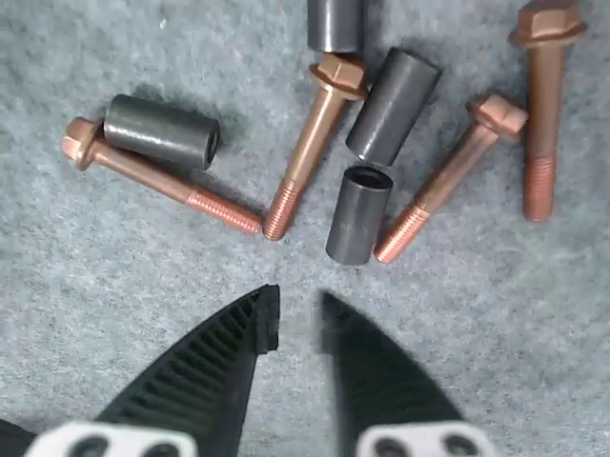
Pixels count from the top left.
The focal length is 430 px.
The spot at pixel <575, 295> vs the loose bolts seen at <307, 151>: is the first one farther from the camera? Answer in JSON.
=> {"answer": true}
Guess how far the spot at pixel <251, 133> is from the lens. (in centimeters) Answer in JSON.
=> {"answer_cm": 15.7}
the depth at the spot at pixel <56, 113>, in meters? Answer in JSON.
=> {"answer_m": 0.156}
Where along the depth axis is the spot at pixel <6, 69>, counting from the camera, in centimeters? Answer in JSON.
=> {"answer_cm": 14.9}
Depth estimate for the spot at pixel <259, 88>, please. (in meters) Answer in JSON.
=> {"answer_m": 0.148}
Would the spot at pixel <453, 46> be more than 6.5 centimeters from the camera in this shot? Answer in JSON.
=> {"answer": true}
